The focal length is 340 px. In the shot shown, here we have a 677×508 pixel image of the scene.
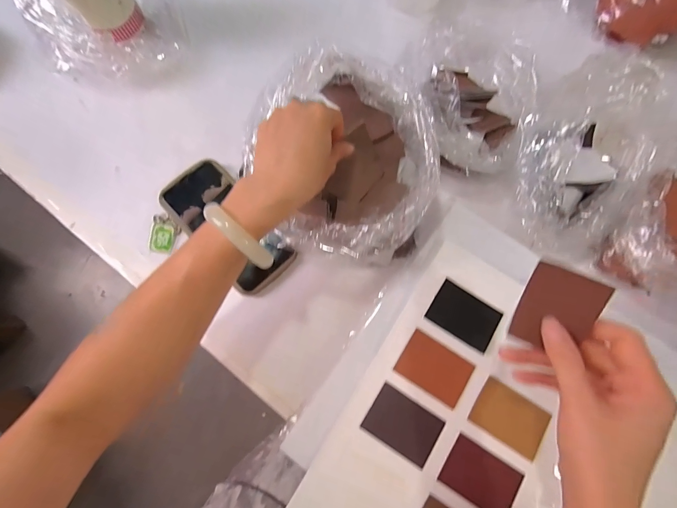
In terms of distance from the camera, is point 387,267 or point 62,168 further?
point 62,168

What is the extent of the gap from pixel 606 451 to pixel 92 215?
538 mm

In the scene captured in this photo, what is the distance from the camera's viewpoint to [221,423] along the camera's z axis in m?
1.045

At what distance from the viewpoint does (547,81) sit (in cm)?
37.8

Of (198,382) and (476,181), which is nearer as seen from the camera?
(476,181)

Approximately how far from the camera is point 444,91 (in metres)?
0.356

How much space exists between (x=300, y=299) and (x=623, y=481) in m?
0.285

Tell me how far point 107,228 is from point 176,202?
99 mm

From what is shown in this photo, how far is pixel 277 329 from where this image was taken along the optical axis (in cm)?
36.4

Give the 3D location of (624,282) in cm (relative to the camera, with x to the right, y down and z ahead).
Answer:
(33.3, 3.3, 39.2)

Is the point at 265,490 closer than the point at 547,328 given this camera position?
No

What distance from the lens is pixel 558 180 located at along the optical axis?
34.8cm

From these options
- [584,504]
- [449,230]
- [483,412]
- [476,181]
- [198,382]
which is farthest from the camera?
[198,382]

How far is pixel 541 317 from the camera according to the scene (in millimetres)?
255

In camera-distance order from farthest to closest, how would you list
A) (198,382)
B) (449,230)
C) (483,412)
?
(198,382), (449,230), (483,412)

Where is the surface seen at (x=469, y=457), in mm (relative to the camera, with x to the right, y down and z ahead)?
(121, 187, 310)

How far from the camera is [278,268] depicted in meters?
0.375

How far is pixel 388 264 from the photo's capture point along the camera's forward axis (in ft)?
1.231

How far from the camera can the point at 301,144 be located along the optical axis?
0.272m

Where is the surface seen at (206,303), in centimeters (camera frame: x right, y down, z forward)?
(-10.6, 4.0, 26.9)

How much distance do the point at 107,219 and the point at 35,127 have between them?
0.532 ft

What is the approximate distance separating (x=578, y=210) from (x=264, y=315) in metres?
0.360

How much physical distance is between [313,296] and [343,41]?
0.430 metres
